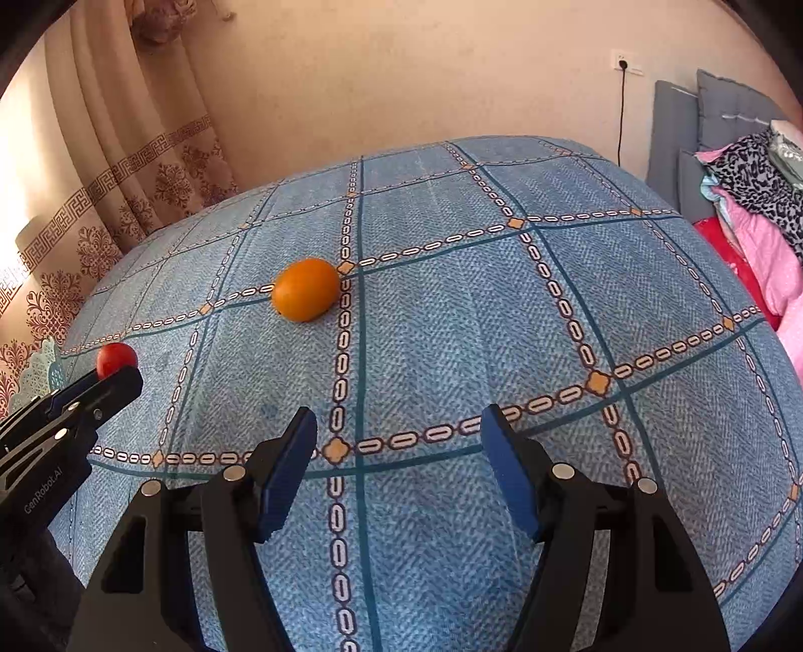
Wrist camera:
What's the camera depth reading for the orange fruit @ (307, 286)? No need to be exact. 7 inches
